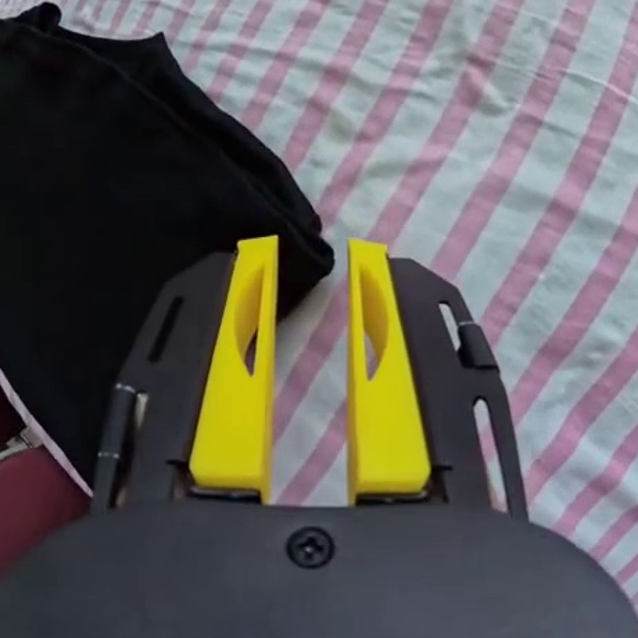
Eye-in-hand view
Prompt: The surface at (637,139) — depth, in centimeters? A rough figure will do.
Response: ~15 cm

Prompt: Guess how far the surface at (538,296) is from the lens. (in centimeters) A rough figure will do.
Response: ~19 cm

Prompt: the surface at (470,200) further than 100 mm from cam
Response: yes

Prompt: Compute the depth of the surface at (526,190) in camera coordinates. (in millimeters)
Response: ~181 mm

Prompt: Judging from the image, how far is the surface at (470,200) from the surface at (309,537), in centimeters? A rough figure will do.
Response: ~19 cm

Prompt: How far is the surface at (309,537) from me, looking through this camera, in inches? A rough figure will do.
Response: ~2 in

